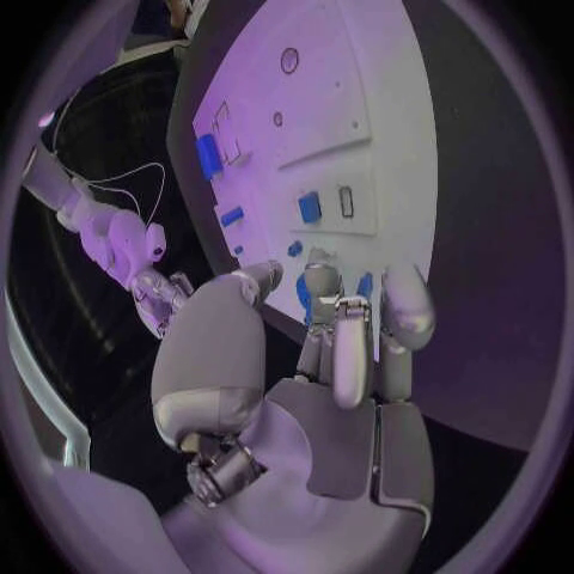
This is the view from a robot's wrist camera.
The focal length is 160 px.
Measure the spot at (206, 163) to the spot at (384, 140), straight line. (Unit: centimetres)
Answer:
26.2
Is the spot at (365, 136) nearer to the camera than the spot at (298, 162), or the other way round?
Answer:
spot at (365, 136)
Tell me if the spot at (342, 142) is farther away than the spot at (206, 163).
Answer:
no
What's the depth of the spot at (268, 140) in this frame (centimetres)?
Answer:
15.5
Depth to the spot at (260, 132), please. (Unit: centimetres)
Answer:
15.5
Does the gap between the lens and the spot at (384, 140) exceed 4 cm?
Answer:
yes
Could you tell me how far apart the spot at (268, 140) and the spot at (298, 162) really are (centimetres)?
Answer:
4.3
